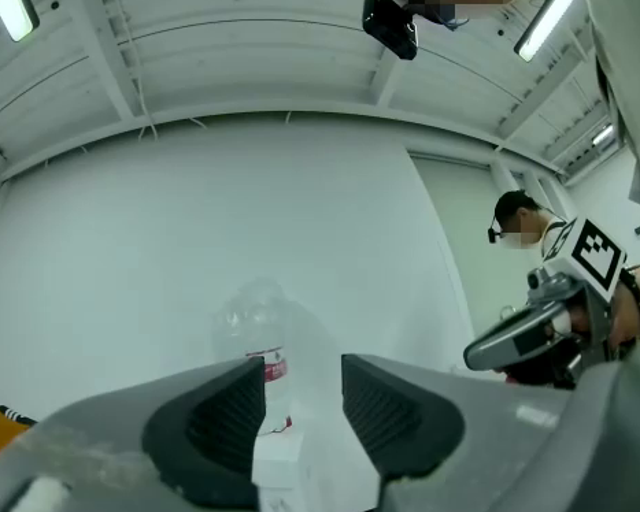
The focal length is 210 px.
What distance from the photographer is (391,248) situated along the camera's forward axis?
49.11 inches

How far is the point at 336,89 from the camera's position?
141.1cm

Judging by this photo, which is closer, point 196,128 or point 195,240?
point 195,240

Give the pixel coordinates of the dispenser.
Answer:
(282, 478)

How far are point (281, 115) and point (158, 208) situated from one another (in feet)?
3.974

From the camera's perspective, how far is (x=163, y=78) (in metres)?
0.945

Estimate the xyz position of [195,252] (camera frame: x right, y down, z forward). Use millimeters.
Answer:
(-675, -16, 1001)

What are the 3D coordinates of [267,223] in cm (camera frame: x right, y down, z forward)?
(-29.6, -18.5, 114.4)

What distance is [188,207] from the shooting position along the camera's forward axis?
1075 millimetres

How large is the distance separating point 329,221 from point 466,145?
6.629 ft

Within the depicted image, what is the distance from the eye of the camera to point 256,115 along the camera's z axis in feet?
4.722

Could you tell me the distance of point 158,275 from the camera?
0.913 meters

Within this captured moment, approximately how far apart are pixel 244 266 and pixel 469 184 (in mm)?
2306

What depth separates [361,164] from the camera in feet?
4.784

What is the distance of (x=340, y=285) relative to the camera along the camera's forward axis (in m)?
1.099

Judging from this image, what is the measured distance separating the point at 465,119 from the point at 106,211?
10.864 ft
